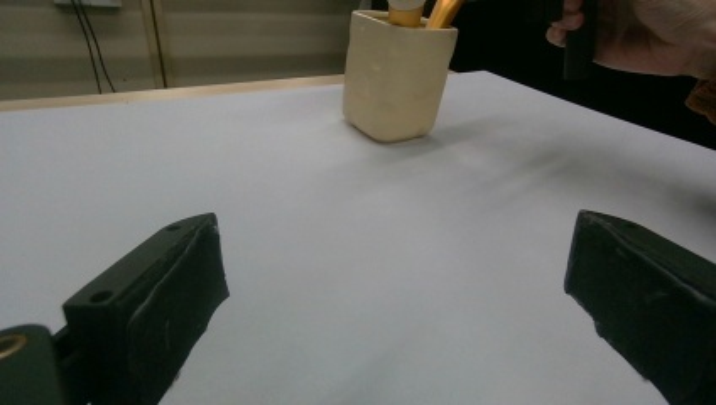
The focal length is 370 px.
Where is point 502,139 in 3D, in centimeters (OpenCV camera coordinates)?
(16.5, -7.3, 41.9)

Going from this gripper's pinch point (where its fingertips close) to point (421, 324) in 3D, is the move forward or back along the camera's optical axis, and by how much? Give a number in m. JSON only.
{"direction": "forward", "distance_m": 0.076}

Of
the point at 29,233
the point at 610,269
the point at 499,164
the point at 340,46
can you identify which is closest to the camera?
the point at 610,269

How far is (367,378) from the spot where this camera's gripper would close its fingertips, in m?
0.086

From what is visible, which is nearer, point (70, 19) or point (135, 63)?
point (70, 19)

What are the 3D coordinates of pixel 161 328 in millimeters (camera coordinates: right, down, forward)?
(-36, 23, 66)

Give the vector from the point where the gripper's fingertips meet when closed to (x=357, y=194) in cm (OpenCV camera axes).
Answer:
(-1.1, -1.4, 17.1)

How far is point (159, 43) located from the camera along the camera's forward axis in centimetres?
128.4

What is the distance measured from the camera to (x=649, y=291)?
0.220 feet

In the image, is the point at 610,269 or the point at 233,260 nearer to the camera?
the point at 610,269

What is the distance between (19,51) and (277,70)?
0.862 metres

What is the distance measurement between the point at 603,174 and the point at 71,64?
1.454 meters

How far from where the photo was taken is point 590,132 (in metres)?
0.480

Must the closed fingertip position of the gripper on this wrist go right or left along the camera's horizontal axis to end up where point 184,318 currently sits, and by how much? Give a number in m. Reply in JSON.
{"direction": "left", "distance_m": 0.045}

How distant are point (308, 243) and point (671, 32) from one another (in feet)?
1.137

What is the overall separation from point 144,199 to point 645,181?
18.16 inches

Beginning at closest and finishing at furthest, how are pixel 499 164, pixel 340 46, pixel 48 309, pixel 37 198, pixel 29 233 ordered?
pixel 48 309 → pixel 29 233 → pixel 37 198 → pixel 499 164 → pixel 340 46

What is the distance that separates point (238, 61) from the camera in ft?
4.930

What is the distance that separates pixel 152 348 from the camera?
64 mm

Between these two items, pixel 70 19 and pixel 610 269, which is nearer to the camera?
pixel 610 269

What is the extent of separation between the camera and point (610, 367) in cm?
18.4

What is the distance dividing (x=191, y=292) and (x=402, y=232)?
0.189m

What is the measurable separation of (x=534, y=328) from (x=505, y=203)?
127 millimetres

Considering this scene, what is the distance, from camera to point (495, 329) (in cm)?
19.3

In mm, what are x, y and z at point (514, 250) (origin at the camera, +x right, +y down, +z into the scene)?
(107, 33, 251)

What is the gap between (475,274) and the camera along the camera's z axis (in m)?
0.227

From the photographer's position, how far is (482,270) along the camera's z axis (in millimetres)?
231
